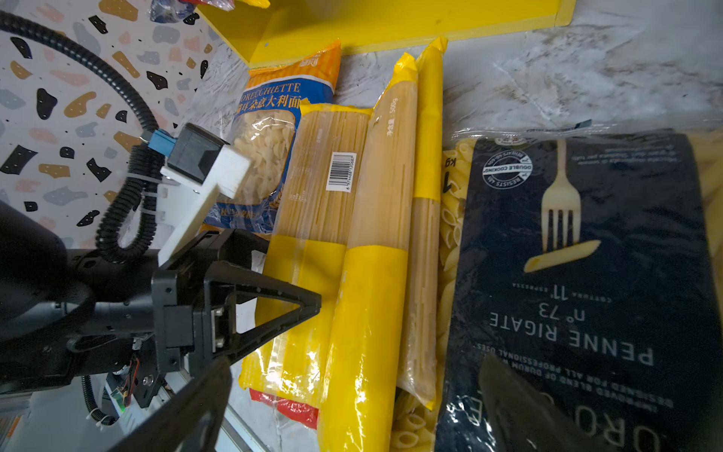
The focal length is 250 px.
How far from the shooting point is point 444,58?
11.52 inches

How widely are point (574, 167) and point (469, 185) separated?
0.060 m

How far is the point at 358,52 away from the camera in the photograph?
36.4cm

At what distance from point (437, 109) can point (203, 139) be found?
7.19 inches

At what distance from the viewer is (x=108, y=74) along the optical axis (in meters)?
0.158

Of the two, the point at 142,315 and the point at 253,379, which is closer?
the point at 142,315

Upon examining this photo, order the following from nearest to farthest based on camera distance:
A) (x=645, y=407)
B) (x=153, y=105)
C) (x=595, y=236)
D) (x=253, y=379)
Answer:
(x=645, y=407)
(x=595, y=236)
(x=253, y=379)
(x=153, y=105)

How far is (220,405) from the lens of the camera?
0.088 m

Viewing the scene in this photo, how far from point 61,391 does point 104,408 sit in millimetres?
176

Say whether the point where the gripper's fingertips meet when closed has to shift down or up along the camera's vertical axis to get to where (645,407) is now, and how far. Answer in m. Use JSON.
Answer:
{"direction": "down", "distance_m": 0.024}

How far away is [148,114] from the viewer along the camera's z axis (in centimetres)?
16.8

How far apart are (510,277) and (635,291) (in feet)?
0.171

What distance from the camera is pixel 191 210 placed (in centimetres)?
16.4

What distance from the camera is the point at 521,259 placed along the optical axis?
0.493ft

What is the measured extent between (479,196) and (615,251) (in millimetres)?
73

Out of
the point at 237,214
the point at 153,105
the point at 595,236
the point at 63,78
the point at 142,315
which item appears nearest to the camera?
the point at 595,236

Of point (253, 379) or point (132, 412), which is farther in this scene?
point (132, 412)

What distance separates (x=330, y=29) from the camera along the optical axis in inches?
15.68

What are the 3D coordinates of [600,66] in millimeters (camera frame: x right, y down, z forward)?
(208, -125, 214)

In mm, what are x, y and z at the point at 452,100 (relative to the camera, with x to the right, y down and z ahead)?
(104, -124, 271)

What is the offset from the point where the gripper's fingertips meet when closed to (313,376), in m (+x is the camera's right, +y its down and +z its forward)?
(-0.031, 0.058, 0.097)

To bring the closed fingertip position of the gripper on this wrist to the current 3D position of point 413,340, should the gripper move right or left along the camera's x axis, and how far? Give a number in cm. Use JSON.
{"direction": "right", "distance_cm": 3.9}

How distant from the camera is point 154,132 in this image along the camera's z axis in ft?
0.543

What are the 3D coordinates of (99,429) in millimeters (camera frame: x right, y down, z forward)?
(-385, 290, 380)

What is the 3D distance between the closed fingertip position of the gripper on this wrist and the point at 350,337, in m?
0.074

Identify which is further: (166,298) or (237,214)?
(237,214)

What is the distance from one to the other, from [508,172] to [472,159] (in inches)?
1.06
